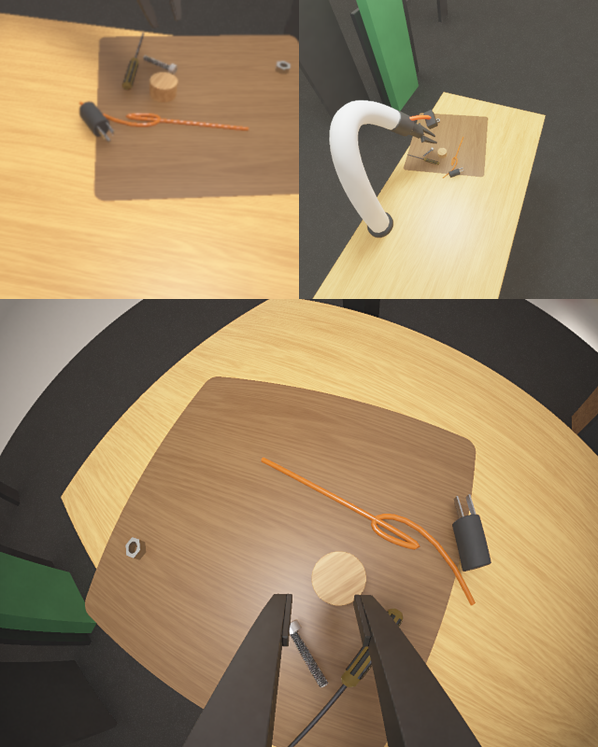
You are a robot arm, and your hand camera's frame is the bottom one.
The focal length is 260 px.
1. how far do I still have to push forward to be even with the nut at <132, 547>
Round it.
11 cm
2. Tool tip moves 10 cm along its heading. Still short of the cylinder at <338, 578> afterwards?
Nope
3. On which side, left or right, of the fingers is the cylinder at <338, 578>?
Right
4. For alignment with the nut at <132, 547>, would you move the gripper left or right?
Left
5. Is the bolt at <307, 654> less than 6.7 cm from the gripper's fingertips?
Nope
